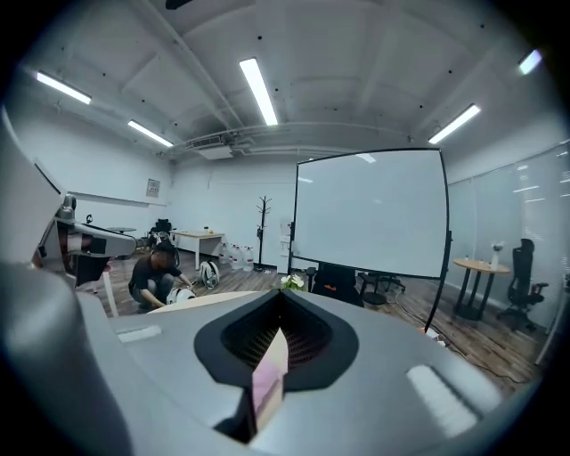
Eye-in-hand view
How much further from the lens than pixel (312, 153) is pixel (164, 221), in m?
Answer:
0.85 meters
What's the distance to pixel (294, 145) from the camera position, in m?
Answer:
2.59 meters
is the camera less than 1 meter away from pixel (288, 155)
Answer:
No
between pixel (190, 191) and pixel (175, 120) which is further from camera
Answer:
Pixel (190, 191)
How far from the camera would you say pixel (271, 256) is, in m?
Answer:
3.08 meters
I'm wondering how far pixel (175, 120) is from pixel (190, 191). Give it in m.
Answer:
2.10 meters
